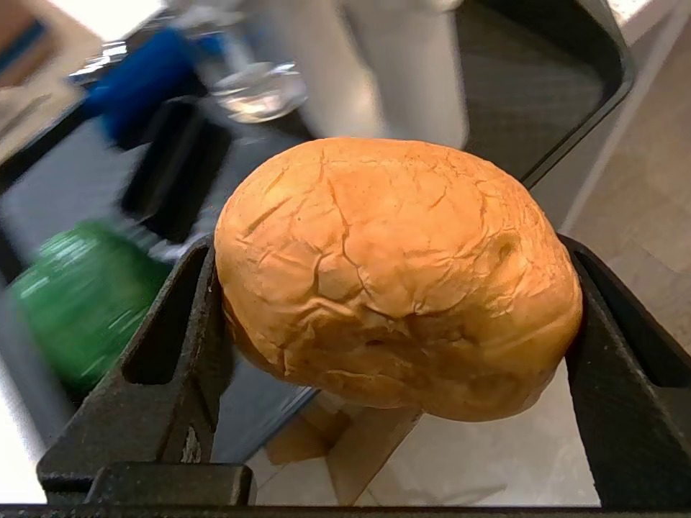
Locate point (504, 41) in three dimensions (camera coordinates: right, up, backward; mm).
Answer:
(107, 148, -309)

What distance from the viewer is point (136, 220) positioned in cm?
31.2

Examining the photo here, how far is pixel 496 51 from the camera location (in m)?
0.31

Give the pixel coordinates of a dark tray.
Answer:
[537,73]

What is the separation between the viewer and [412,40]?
22.0 centimetres

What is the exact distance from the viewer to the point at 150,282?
0.27 m

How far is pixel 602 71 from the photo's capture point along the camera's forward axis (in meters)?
0.28

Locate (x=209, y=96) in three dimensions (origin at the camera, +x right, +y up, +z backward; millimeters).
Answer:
(-104, 126, -355)

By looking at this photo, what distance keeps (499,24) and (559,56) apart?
0.05 m

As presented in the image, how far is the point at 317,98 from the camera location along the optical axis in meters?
0.28

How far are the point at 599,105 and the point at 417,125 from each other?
115 mm

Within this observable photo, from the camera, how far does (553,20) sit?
291 mm

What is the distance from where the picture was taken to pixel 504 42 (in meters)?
0.31

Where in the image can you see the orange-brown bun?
(393, 273)
